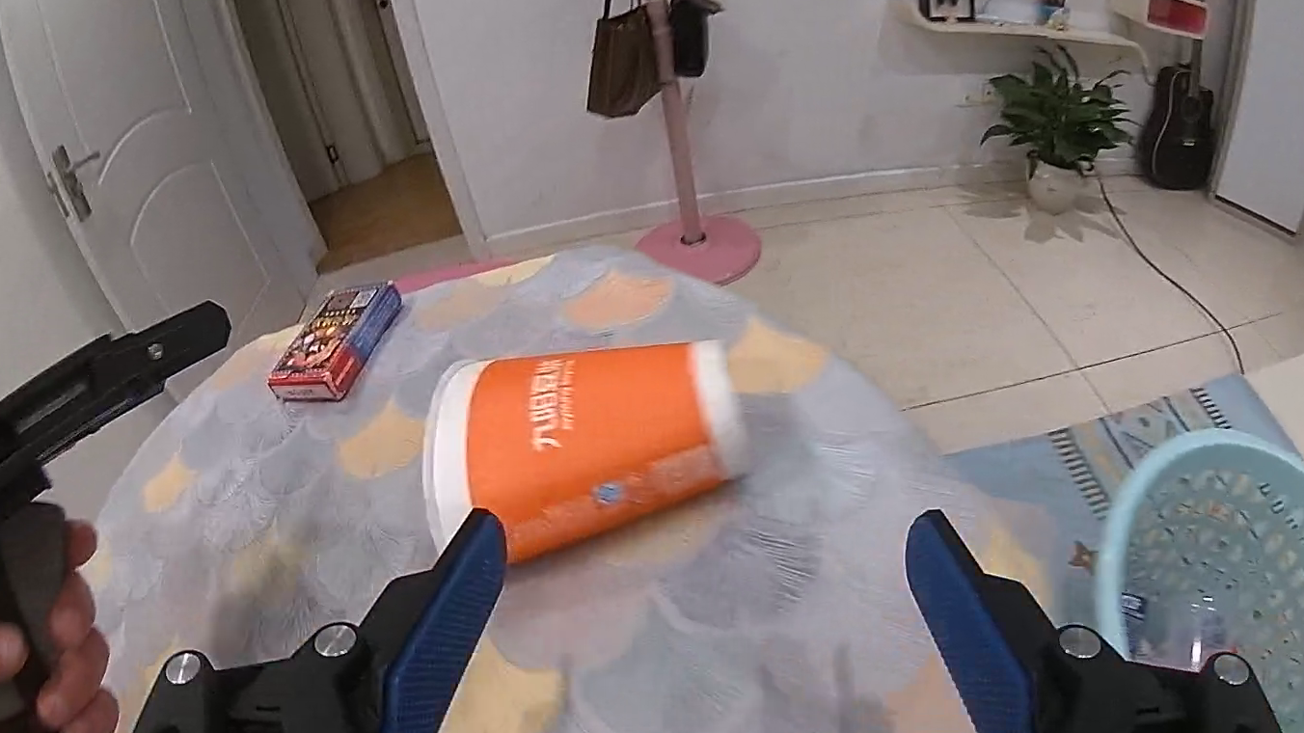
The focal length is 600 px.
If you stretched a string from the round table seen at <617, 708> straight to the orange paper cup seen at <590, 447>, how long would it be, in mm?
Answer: 88
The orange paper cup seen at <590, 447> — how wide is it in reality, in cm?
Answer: 7
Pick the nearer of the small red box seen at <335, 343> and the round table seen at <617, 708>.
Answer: round table
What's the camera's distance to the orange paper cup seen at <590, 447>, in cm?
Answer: 19
